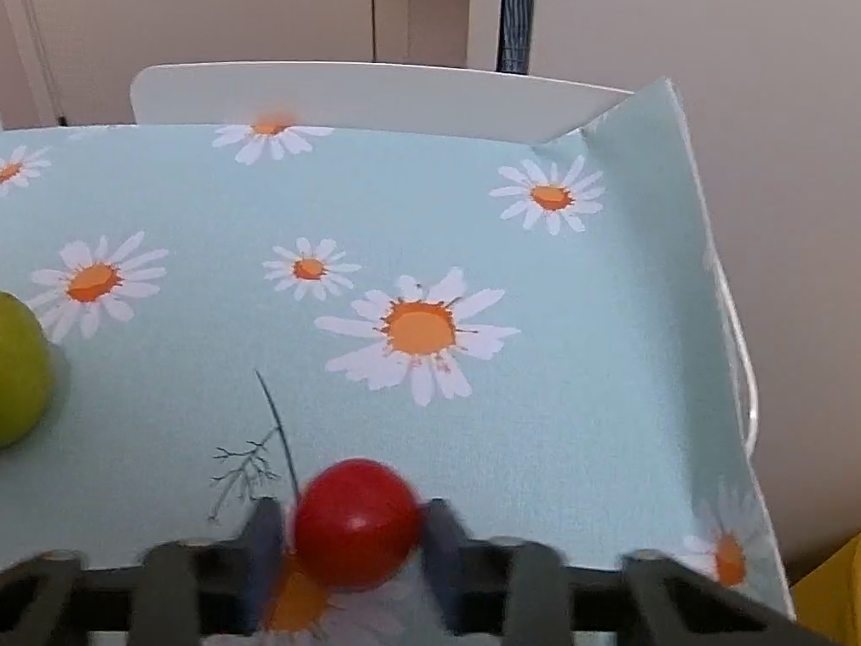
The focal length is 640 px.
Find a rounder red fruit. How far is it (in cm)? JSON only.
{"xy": [359, 514], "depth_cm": 13.2}
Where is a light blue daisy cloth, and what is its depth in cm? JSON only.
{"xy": [501, 321], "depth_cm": 22.2}
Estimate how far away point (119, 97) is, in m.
1.273
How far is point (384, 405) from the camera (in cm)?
20.1
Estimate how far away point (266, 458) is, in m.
0.190
